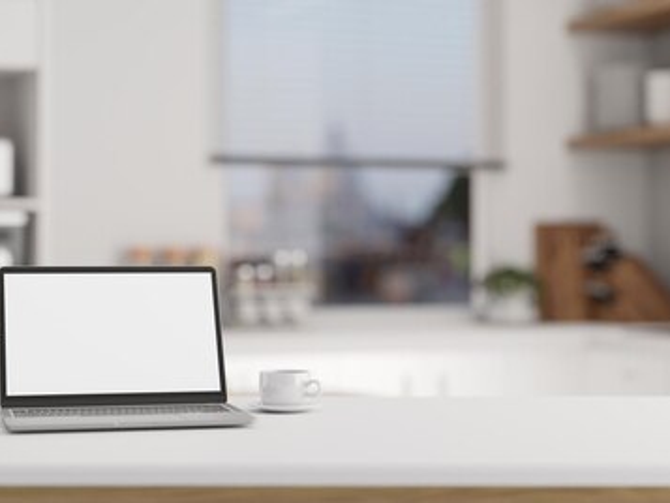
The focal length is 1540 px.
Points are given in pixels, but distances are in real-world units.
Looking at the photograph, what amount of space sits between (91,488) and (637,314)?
13.7 feet

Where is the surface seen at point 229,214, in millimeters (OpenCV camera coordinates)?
(-393, -137, 5771)

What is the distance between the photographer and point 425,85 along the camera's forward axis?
237 inches

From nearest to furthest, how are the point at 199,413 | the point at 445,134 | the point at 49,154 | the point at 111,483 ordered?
the point at 111,483
the point at 199,413
the point at 49,154
the point at 445,134

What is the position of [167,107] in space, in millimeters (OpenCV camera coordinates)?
(-600, -516, 5553)

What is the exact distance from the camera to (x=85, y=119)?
5440 millimetres

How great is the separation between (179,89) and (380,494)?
3.60 metres

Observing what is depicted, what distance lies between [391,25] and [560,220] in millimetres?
1023

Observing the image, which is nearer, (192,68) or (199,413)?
(199,413)

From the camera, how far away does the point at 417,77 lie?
6.00 m

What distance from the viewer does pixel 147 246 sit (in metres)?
5.51

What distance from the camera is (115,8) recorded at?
216 inches

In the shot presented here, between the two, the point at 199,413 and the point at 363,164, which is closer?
the point at 199,413

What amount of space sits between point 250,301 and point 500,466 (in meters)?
3.44

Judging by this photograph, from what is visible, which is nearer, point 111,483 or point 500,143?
point 111,483

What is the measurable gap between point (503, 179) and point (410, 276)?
530mm

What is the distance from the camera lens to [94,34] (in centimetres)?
546

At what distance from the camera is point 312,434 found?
2377 millimetres

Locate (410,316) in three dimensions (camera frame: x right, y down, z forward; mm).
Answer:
(290, 250, 5972)

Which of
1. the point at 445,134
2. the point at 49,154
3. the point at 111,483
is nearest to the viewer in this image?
the point at 111,483

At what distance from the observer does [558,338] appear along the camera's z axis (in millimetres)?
5478

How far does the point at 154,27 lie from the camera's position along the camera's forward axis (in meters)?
5.54

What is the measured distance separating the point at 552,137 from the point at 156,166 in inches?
63.0
